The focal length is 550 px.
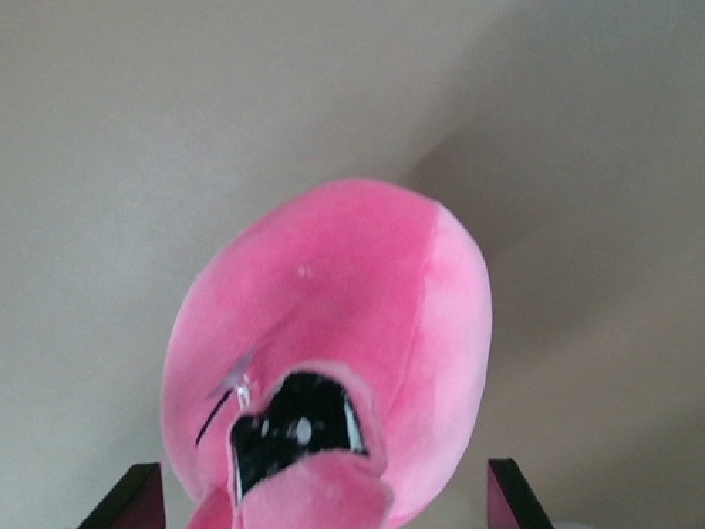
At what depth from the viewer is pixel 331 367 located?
0.216 meters

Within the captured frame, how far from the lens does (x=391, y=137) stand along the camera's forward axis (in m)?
0.490

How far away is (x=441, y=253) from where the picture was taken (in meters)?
0.258

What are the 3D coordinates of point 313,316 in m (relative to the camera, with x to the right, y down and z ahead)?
(-0.017, 0.023, 0.243)

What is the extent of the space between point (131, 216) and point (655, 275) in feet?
1.700

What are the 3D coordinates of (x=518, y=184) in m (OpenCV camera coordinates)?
(0.149, -0.072, 0.491)

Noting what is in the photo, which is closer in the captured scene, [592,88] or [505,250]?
[592,88]

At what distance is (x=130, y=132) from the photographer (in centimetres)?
52.5

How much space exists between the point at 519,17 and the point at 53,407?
2.289 ft

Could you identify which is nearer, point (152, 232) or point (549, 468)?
point (152, 232)

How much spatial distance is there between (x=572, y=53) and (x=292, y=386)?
0.371 m

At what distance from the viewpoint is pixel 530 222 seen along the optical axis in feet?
1.658

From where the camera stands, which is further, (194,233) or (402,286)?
(194,233)

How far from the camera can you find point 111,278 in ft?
1.982

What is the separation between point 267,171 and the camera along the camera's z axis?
1.712ft

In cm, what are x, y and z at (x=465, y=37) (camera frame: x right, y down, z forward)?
(9.2, -18.4, 44.4)

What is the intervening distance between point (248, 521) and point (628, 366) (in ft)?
1.605

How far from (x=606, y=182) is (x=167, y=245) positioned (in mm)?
430

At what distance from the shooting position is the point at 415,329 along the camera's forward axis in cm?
23.9

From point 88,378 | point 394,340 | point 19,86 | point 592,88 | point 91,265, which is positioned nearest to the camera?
point 394,340

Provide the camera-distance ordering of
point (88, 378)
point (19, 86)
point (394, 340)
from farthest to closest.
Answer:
1. point (88, 378)
2. point (19, 86)
3. point (394, 340)

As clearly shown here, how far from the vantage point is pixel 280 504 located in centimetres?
18.5

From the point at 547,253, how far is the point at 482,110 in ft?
0.494
